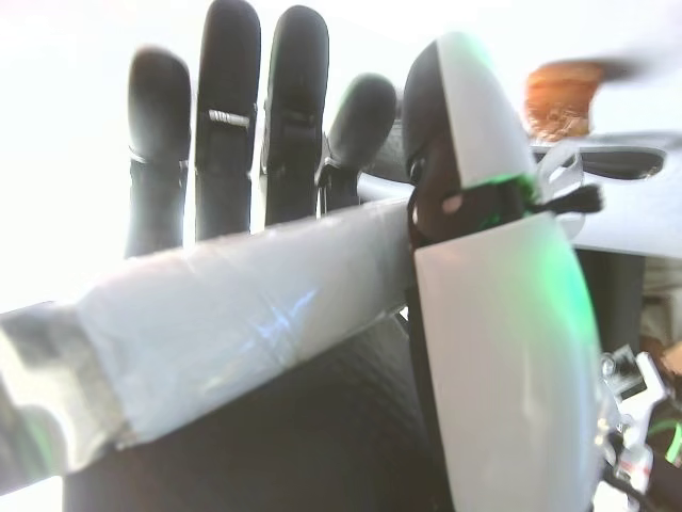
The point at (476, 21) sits 6.9 in from the camera.
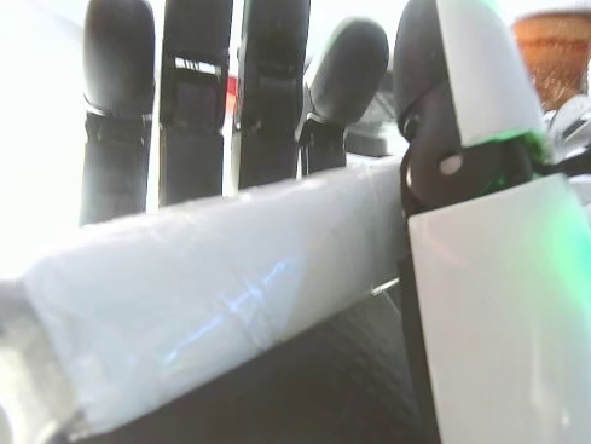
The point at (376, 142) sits 12.8 in from the camera.
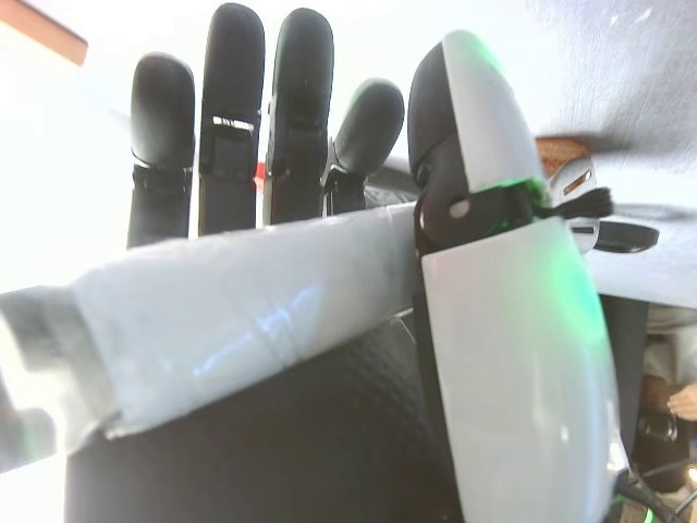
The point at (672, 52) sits 4.1 in from the camera.
